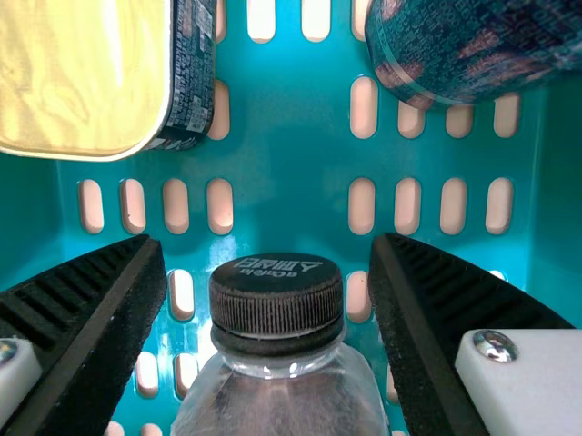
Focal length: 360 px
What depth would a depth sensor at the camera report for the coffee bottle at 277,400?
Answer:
~93 mm
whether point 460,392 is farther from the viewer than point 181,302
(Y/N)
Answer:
N
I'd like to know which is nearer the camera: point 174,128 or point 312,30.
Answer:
point 174,128
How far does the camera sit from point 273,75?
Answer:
~134 mm
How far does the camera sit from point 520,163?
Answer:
~135 mm
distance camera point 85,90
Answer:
~88 mm
